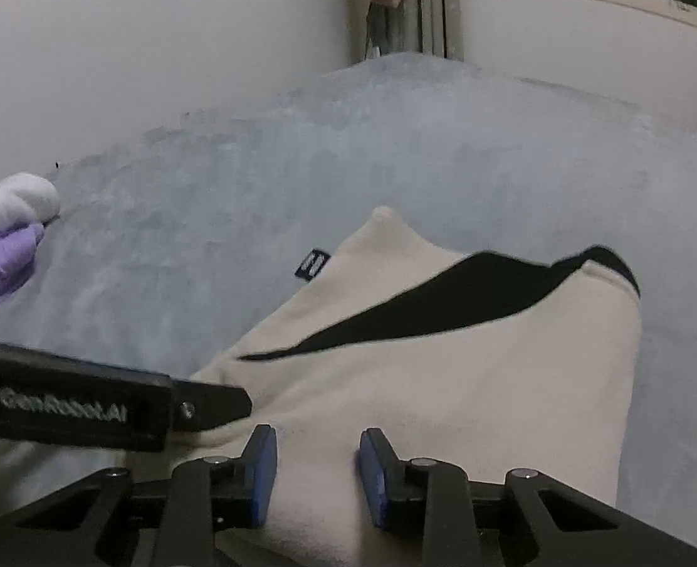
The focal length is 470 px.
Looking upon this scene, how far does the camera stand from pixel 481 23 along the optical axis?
7.111ft

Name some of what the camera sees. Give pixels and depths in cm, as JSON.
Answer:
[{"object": "beige garment", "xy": [469, 386], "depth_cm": 17.1}]

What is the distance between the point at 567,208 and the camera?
0.444 metres

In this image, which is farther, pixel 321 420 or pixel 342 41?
pixel 342 41

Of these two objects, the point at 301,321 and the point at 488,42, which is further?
the point at 488,42

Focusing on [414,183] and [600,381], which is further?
[414,183]

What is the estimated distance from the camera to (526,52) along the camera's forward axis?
2.136 metres

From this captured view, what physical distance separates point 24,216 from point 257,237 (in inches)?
8.67

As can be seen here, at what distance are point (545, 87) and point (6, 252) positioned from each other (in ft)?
4.338

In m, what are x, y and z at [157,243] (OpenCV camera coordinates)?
(-0.164, -0.037, 0.376)

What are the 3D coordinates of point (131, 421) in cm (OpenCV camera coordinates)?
(-6.5, 4.0, 12.4)

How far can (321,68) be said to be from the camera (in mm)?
2206

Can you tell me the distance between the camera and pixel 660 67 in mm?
1798

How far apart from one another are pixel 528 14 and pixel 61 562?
2662 mm

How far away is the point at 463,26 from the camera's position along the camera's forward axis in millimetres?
2220

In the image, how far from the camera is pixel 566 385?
160 millimetres

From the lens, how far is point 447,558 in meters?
0.060

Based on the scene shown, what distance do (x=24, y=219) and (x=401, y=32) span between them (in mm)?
2352
